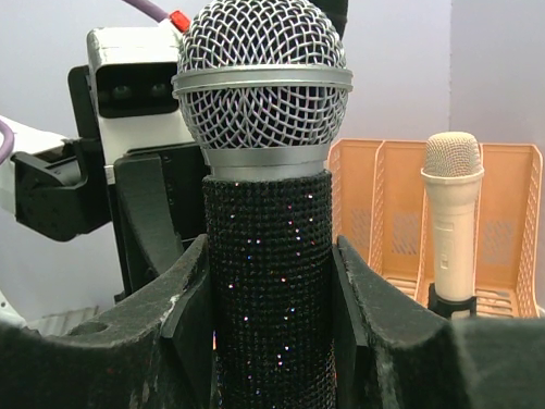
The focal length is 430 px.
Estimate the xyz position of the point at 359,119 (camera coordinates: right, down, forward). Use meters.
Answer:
(0.169, -0.166, 0.815)

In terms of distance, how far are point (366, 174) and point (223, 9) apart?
2.263 ft

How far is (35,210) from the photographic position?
33.1 cm

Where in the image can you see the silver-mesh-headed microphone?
(263, 78)

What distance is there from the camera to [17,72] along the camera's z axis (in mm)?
661

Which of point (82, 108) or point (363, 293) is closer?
point (363, 293)

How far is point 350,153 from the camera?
2.517 ft

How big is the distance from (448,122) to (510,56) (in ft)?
0.672

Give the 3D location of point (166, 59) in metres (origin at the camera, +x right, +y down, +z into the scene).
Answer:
(-0.049, -0.068, 0.200)

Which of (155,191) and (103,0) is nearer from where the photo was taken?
(155,191)

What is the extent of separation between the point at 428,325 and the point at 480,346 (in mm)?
41

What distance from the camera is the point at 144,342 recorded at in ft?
0.210

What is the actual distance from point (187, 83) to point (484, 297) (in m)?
0.771

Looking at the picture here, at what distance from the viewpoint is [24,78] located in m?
0.666

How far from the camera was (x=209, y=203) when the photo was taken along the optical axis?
0.118 metres

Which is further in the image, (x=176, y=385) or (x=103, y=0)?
(x=103, y=0)

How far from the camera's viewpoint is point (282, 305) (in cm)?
11.0

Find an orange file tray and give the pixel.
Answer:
(497,220)

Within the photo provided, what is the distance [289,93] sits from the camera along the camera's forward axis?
10.2cm
